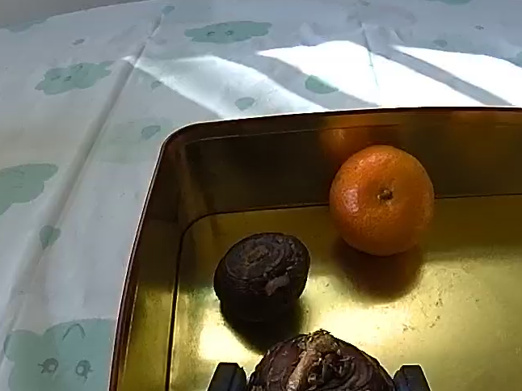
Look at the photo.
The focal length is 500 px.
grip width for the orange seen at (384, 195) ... 4.0 centimetres
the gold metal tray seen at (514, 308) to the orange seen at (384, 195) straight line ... 6.8 centimetres
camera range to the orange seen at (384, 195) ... 17.9 centimetres
